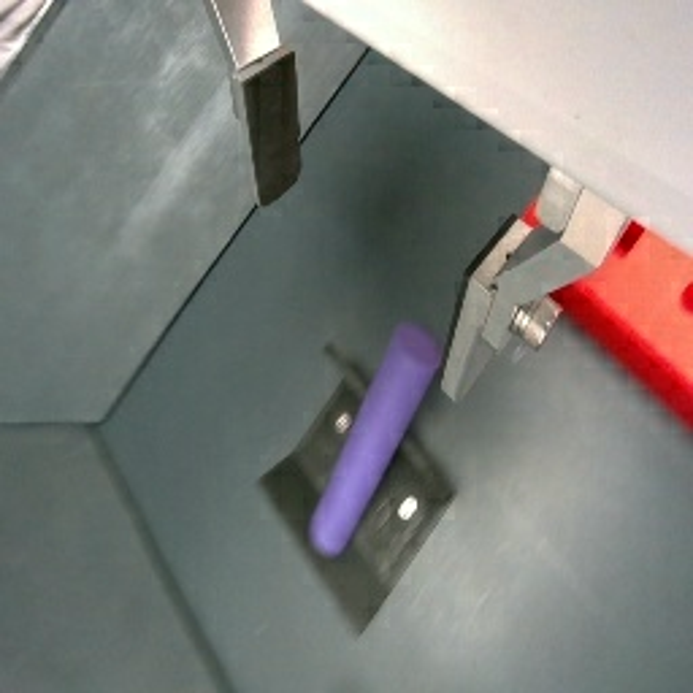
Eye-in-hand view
viewer distance to the surface at (41, 231) (centimeters) = 39.0
the surface at (17, 510) camera distance (centimeters) = 38.3
measured depth of the surface at (439, 485) (centimeters) = 28.4
the surface at (82, 448) depth (centimeters) = 43.0
camera-to-surface at (55, 304) distance (centimeters) = 40.6
farther from viewpoint the surface at (412, 618) vs the surface at (136, 415) = surface at (136, 415)
line length the surface at (439, 485) to the surface at (412, 618) (centimeters) = 10.5
